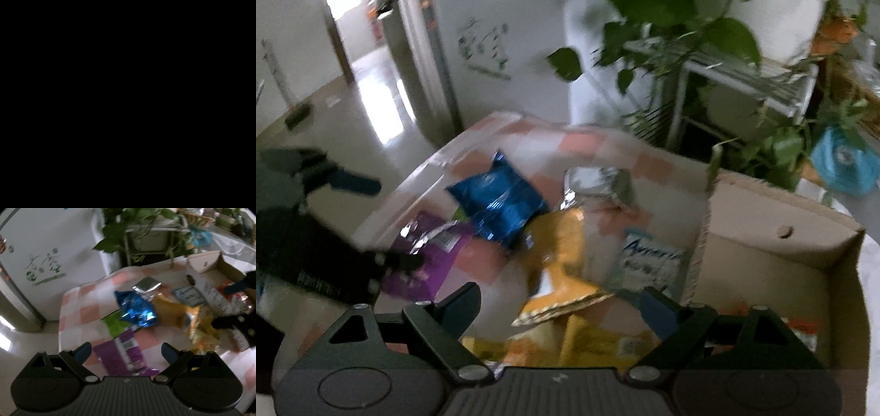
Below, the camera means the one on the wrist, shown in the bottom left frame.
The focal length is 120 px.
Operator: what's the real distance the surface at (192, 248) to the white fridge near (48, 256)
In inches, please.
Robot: 20.5 inches
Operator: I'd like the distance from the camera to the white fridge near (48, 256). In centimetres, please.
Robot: 31.3 centimetres
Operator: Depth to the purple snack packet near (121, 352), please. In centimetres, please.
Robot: 20.5 centimetres
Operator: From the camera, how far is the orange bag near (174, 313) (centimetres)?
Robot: 21.7 centimetres
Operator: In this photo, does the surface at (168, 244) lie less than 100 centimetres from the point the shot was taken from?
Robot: Yes
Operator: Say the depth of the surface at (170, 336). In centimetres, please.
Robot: 24.0 centimetres
